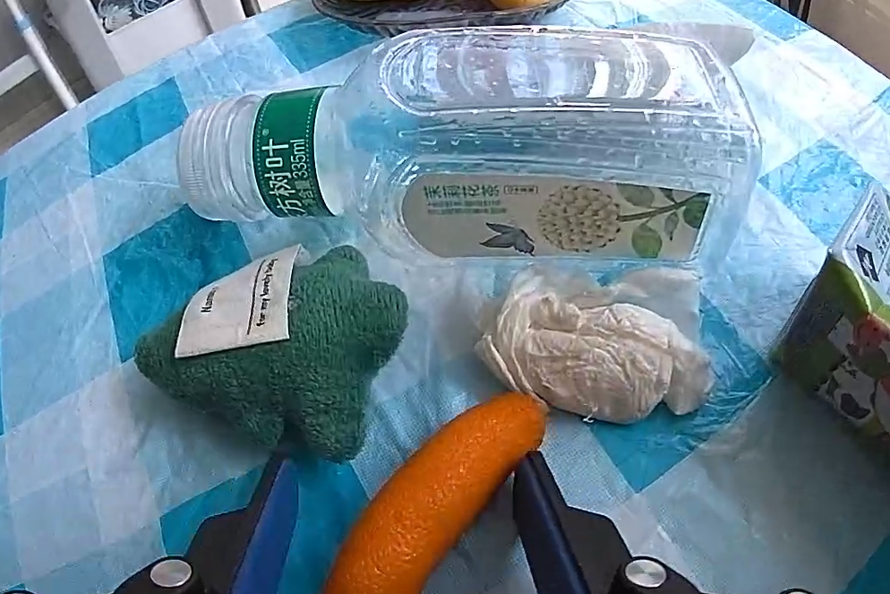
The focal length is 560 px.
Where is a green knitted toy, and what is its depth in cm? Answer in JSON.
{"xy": [288, 347], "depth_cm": 12.5}
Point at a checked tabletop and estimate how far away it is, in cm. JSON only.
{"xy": [47, 445], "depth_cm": 15.0}
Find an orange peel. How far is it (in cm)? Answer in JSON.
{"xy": [427, 521], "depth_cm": 10.8}
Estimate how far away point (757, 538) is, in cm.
10.5
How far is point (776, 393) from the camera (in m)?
0.12
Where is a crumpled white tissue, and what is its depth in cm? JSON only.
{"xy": [593, 356], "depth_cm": 12.4}
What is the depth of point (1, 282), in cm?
19.7
